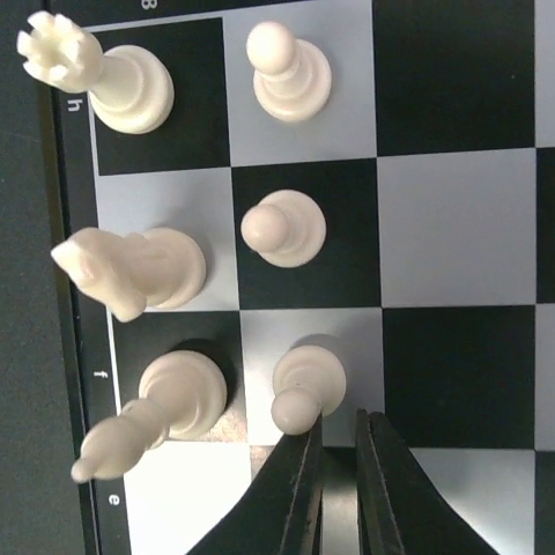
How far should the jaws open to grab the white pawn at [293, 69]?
~1.5 cm.
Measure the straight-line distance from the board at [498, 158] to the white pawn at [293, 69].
~4.4 cm.
